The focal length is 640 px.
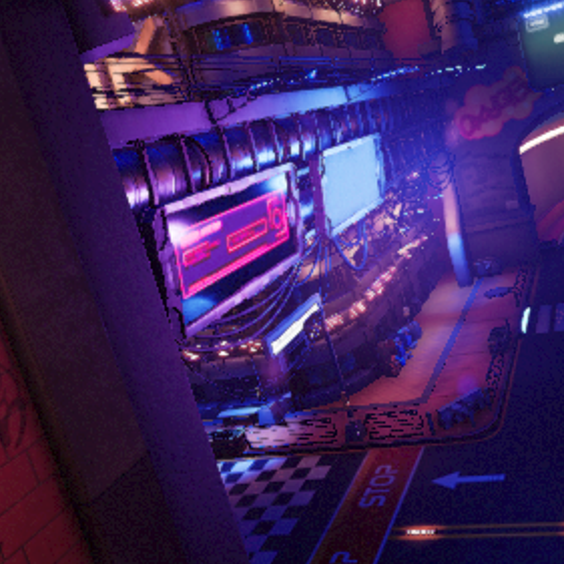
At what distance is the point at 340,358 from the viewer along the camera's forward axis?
119ft

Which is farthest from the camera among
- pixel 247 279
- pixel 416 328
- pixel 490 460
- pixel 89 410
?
pixel 416 328

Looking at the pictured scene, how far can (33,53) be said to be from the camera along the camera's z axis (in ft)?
35.8

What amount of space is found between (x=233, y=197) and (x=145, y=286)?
5.34 metres

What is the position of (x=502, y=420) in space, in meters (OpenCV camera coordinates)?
(10.05, 6.15, 28.24)

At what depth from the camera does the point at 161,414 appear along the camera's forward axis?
12.3 meters

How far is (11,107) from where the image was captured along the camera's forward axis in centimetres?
892

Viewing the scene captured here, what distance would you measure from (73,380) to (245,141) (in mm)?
11673

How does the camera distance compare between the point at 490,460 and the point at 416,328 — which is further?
the point at 416,328

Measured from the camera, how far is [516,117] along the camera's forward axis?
151 feet

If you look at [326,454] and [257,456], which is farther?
[257,456]

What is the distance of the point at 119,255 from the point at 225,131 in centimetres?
834

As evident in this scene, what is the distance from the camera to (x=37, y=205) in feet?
29.8

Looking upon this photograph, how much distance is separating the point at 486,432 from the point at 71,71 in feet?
75.1

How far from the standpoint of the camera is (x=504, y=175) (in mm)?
47804

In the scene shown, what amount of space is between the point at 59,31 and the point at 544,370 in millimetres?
27756

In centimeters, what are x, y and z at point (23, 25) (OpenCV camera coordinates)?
(-408, -420, 1083)

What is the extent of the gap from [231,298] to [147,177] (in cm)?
378

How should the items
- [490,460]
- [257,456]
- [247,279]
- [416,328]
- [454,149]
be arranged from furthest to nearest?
[454,149]
[416,328]
[257,456]
[490,460]
[247,279]

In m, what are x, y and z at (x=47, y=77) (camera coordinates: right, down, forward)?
(-3.78, -3.44, 11.11)

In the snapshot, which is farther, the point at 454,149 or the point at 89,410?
the point at 454,149

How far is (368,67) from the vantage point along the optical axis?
4490cm

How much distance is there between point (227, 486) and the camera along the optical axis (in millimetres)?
31050
